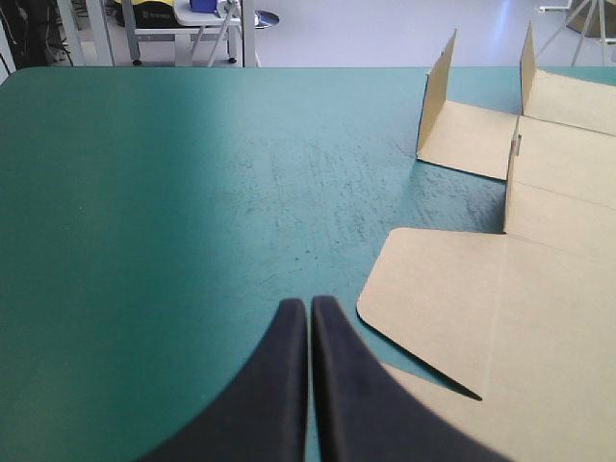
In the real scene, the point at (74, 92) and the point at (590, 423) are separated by 65.6cm, point to point.
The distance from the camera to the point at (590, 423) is 30.0cm.
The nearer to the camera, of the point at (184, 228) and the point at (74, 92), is the point at (184, 228).
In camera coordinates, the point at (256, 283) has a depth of 38.0cm.
